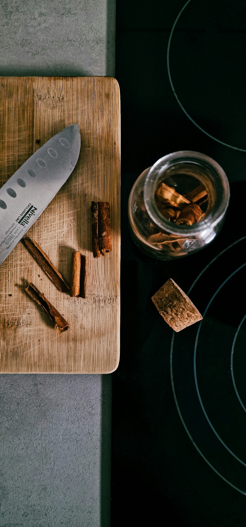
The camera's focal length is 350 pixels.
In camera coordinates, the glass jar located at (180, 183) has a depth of 30.2 centimeters.
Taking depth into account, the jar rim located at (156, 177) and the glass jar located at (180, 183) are 3.3 centimeters apart.
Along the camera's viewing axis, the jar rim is 27.9 centimeters out.
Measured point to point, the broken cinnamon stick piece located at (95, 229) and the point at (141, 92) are 15.3 centimeters apart.
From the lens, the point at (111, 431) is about 36.1 centimeters away.
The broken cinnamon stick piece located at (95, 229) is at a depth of 33.7 centimeters.
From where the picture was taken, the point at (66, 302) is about 34.0 centimeters away.
